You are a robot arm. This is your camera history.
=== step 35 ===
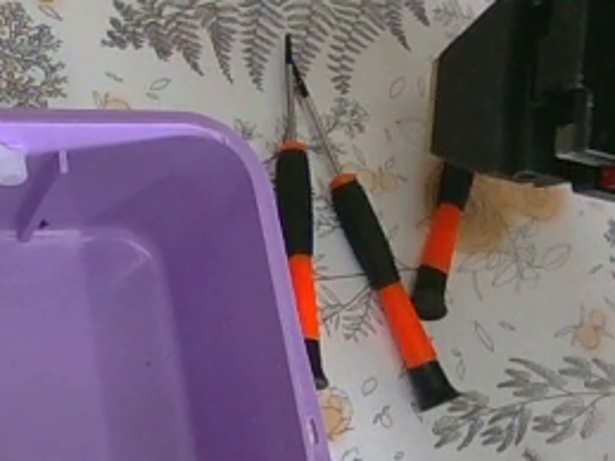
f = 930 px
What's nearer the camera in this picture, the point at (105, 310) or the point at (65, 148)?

The point at (65, 148).

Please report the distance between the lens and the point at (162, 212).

0.300 meters.

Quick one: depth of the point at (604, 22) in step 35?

0.285 meters.

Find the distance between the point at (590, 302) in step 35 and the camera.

0.418 meters.

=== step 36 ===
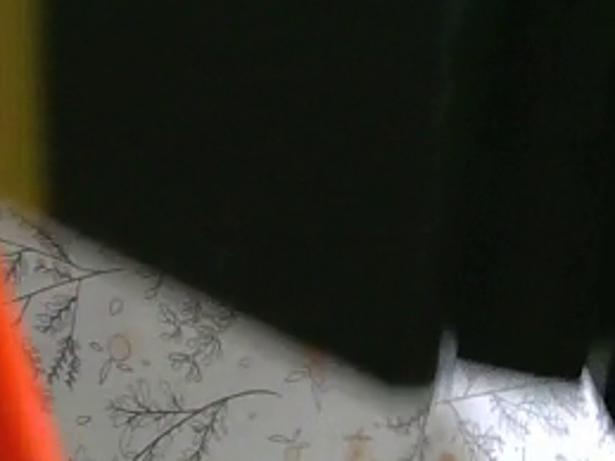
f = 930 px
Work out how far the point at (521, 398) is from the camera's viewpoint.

0.489 meters.

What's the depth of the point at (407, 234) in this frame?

0.068 meters.

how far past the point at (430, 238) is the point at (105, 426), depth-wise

0.217 meters.

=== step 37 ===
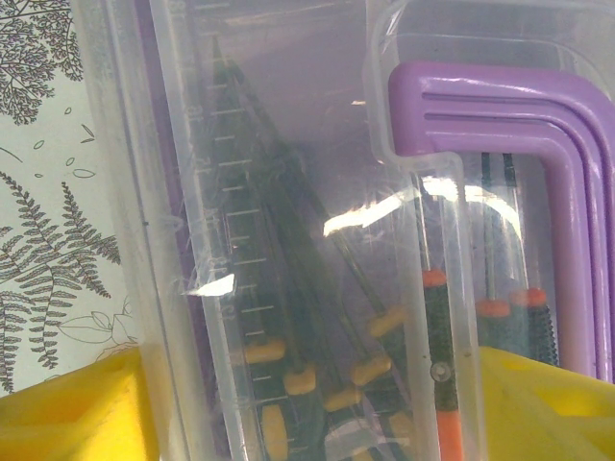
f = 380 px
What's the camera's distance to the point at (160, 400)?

0.091 meters.

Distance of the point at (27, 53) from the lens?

0.176 meters.

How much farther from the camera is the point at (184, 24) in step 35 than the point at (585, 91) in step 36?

0.294 meters.

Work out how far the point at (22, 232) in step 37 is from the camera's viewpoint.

0.182 meters.

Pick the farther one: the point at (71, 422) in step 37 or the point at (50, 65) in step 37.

The point at (50, 65) in step 37.

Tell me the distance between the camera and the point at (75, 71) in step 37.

0.180 meters.

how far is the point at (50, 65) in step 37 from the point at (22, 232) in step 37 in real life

0.082 meters.

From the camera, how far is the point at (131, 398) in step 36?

0.296 meters.

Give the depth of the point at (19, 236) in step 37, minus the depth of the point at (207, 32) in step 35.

-0.188 meters.

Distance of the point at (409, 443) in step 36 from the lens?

0.408 meters.

